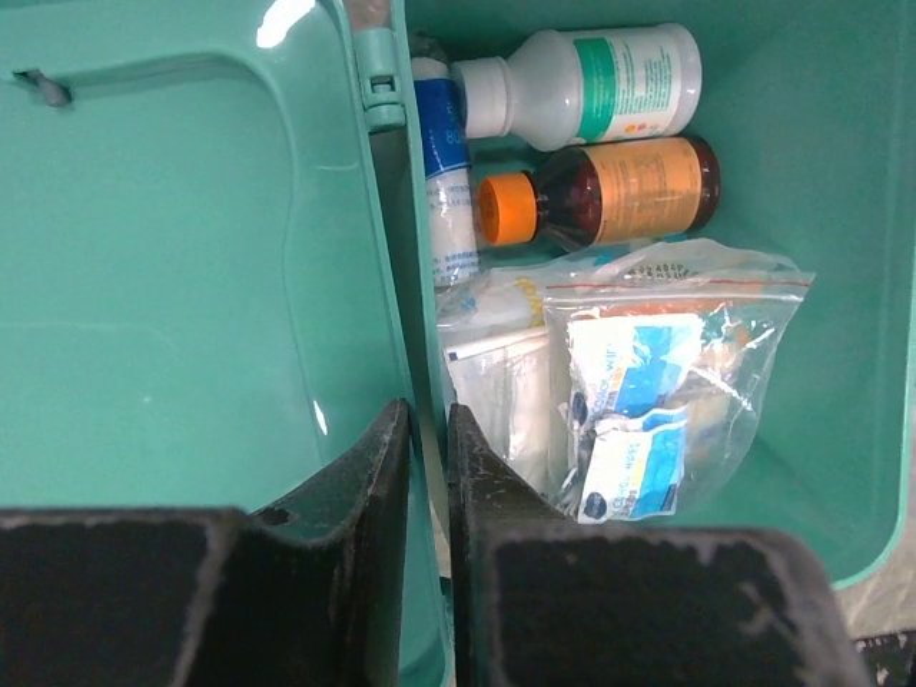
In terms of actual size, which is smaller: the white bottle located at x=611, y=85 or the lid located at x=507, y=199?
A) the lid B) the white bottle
A
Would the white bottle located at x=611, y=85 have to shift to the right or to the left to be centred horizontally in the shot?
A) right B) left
B
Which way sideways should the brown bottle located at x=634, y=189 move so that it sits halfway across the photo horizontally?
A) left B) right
A
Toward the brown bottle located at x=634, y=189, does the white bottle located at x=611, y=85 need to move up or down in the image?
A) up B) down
B
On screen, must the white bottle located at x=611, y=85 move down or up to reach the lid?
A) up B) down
B
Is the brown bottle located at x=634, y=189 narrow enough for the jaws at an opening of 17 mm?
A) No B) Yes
A
